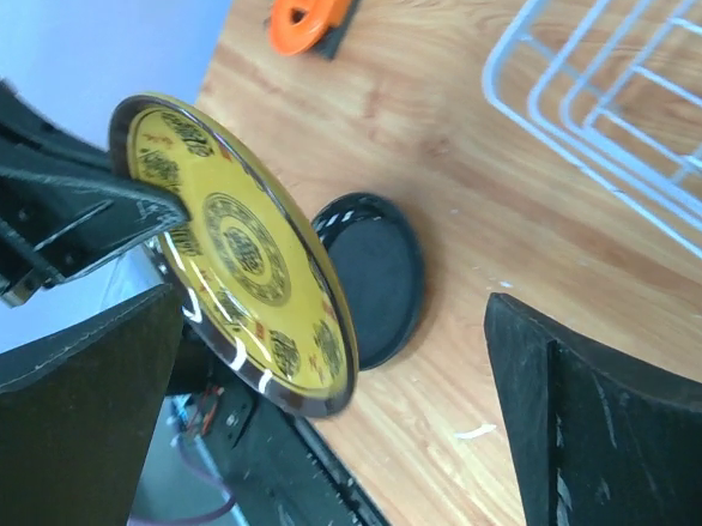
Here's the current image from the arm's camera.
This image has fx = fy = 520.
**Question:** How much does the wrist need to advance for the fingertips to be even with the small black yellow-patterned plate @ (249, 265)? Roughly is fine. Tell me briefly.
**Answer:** Around 51 millimeters to go.

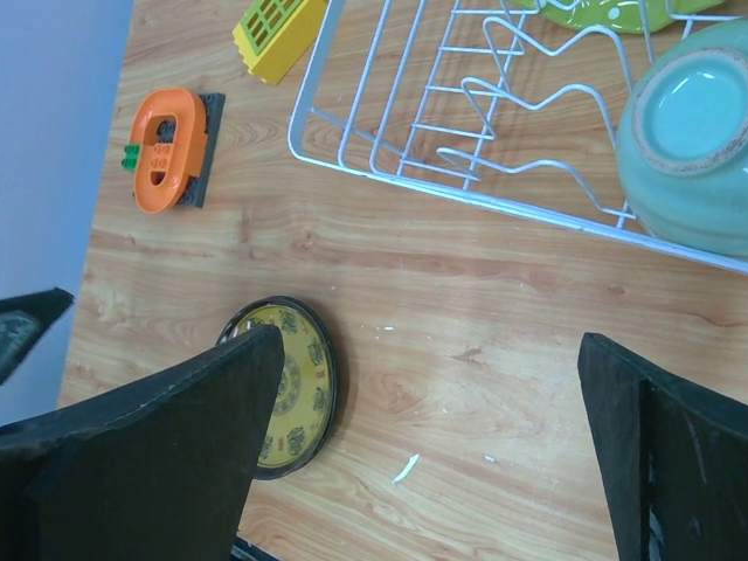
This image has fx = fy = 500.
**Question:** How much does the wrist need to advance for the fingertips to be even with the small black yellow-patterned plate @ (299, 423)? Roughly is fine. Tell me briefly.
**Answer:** Around 91 millimeters to go.

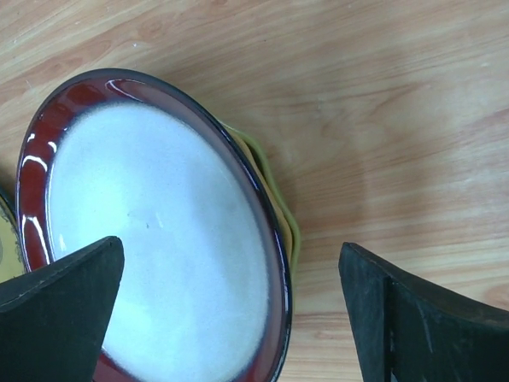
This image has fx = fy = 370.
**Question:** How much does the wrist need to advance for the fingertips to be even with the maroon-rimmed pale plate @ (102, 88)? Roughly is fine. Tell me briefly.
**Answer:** Around 79 millimeters to go.

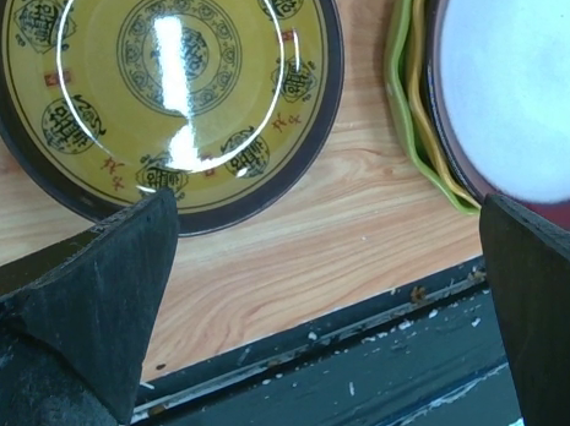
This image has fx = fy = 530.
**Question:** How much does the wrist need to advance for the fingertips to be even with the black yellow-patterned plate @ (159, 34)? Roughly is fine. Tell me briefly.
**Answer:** Around 95 millimeters to go.

